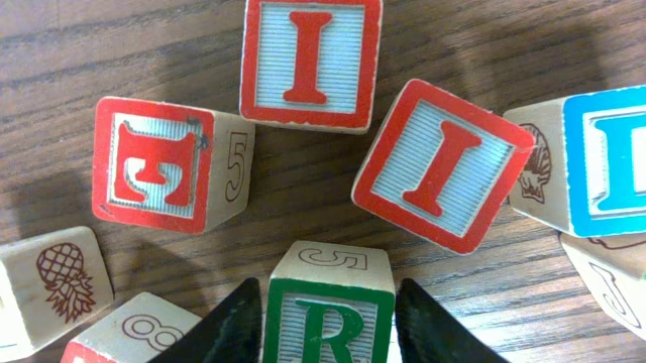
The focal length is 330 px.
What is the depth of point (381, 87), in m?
0.099
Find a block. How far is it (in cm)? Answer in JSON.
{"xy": [174, 149], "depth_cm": 7.6}
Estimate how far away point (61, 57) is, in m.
0.109
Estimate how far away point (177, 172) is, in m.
0.077
